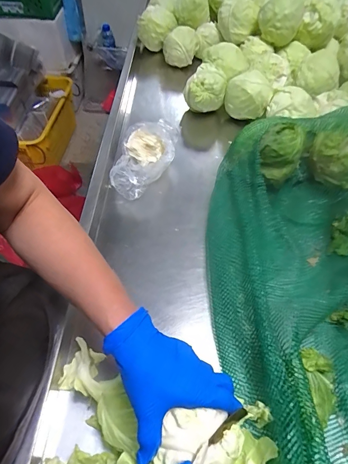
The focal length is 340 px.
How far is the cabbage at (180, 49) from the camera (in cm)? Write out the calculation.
Endpoints: (181, 25), (181, 68)
Real span ≈ 12.2 cm
Span in the image = 68 - 25 = 43 px
Depth = focal length · real span / span in the image = 340 · 12.2 / 43 = 96.5 cm
